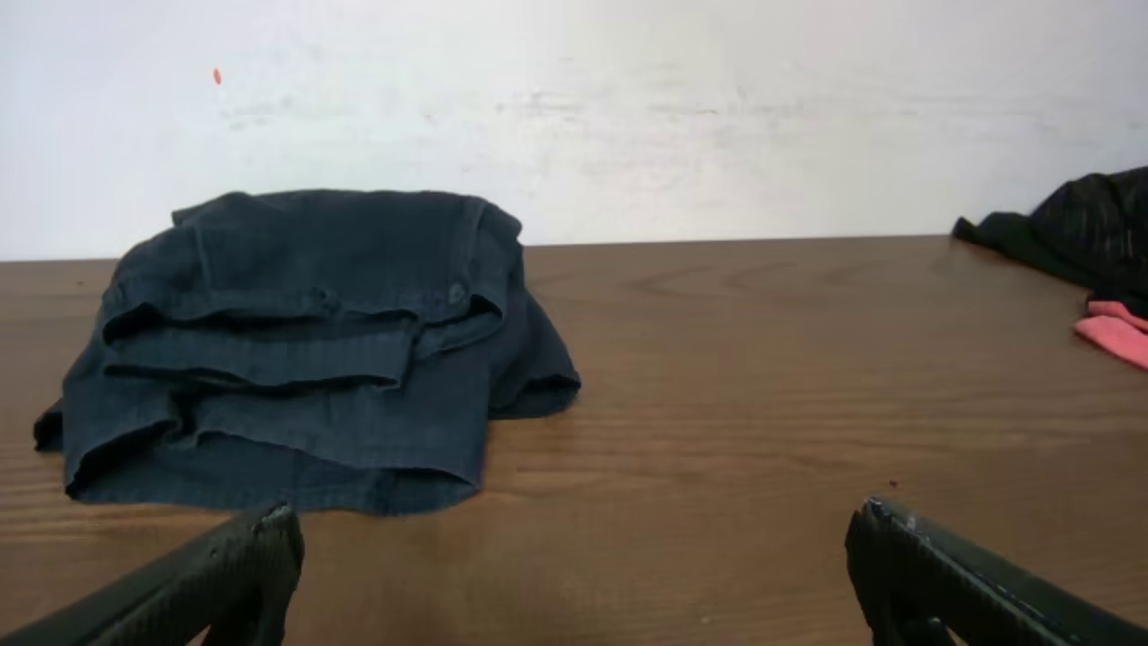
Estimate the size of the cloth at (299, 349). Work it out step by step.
True size ≈ 27.7 cm
Endpoints: (88, 342), (568, 358)
Apparent size = √((568 - 88)² + (358 - 342)²) = 480 px
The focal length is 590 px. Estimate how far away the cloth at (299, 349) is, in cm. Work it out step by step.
Distance = focal length · true size / apparent size = 590 · 27.7 / 480 = 34.0 cm
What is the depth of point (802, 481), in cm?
34.4
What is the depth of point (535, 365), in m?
0.39
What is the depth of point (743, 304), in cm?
53.0
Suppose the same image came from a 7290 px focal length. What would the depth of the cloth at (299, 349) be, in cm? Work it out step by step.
Distance = focal length · true size / apparent size = 7290 · 27.7 / 480 = 420.7 cm
